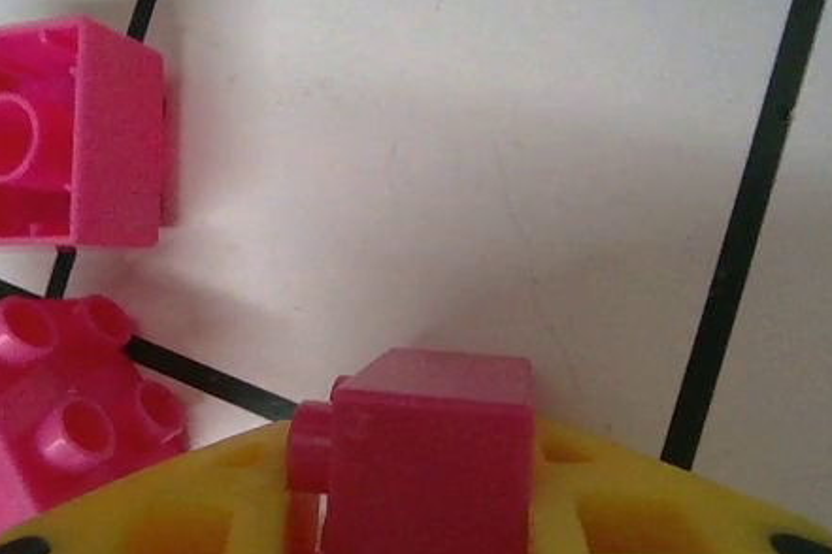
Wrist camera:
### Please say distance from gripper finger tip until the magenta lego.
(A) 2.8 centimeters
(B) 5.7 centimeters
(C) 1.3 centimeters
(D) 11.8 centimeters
A

